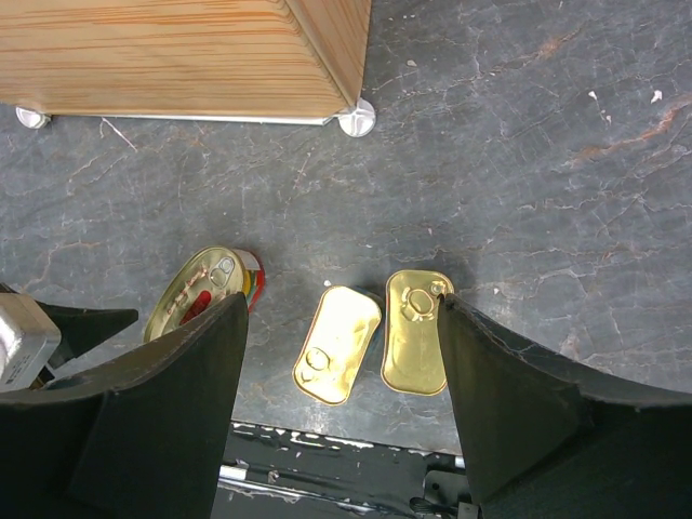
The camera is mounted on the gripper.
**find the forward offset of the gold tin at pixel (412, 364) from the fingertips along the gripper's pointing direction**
2.8 inches.

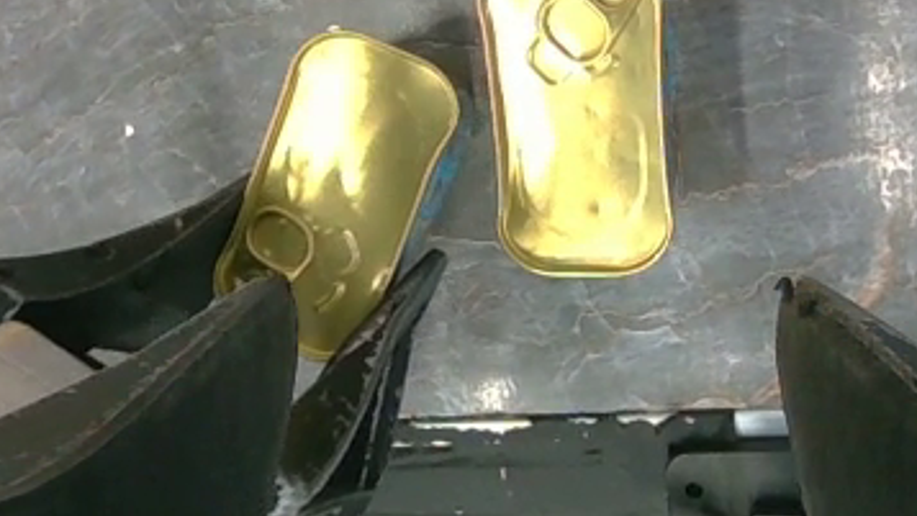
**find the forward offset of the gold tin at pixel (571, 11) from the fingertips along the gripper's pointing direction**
5.9 inches.

